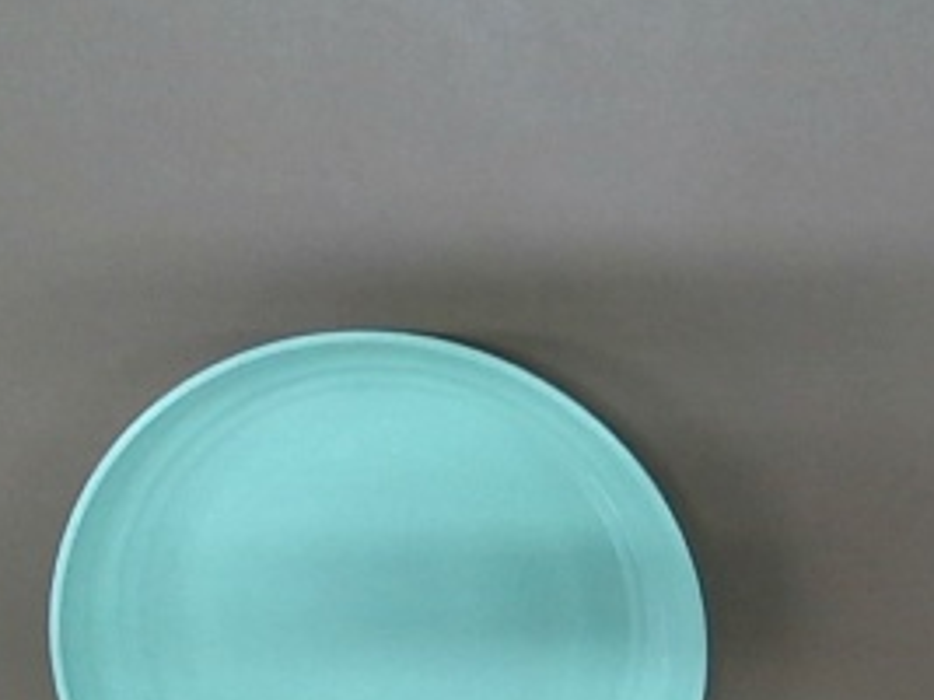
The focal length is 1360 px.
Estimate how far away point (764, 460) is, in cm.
41.4
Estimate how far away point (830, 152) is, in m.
0.394
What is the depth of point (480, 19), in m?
0.391
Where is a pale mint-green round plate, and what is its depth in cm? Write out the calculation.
Pixel: (383, 621)
Endpoints: (54, 640), (704, 640)
Span in the image = 704 - 54 = 650 px
Actual span: about 19.7 cm
Depth = focal length * actual span / span in the image = 1360 * 19.7 / 650 = 41.2 cm
